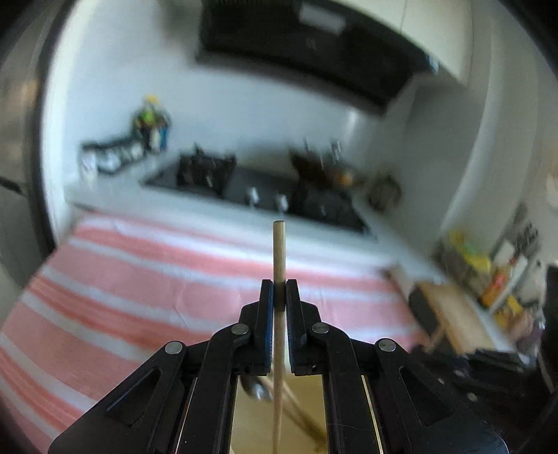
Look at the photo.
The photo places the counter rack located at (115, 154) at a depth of 20.3 inches.
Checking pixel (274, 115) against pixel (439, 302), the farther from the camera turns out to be pixel (274, 115).
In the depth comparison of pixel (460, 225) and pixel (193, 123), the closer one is pixel (460, 225).
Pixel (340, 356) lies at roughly 2.3 inches from the camera.
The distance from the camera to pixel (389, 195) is 37.2 inches.
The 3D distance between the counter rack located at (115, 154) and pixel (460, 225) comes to 50.9 inches.
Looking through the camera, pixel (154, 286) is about 12.9 inches away.
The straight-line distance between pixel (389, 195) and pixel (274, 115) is 26.3 inches.
